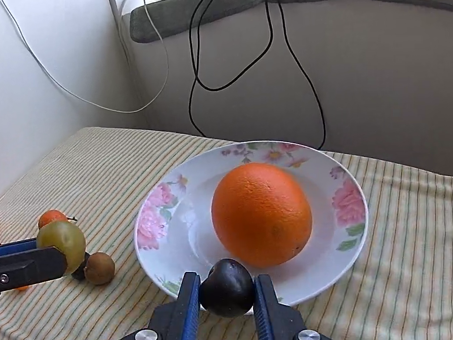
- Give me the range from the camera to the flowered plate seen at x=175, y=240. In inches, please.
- 9 in.
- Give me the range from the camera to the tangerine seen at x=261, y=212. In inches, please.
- 7 in.
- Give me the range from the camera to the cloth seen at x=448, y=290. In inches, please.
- 6 in.
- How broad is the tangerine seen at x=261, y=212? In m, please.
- 0.06 m.
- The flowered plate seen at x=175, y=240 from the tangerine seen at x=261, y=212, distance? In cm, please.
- 9 cm.
